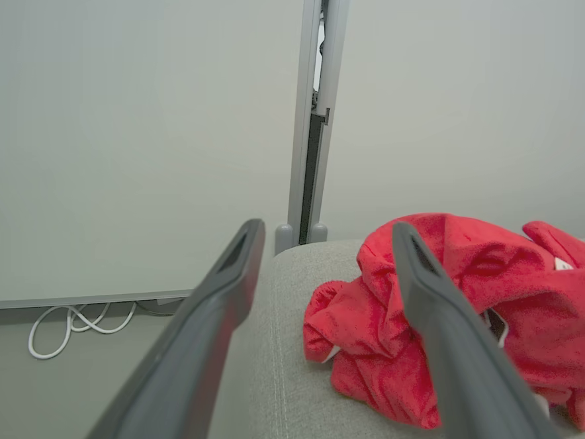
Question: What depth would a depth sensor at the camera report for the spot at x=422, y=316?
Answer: 8.0 cm

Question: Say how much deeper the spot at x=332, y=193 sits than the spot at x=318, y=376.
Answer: 46.8 cm

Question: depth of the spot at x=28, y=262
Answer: 69.8 cm

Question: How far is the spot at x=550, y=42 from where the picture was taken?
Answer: 63.7 cm

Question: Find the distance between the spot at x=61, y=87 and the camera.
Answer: 56.8 cm

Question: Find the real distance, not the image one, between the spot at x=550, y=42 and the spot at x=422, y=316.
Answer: 88.1 cm

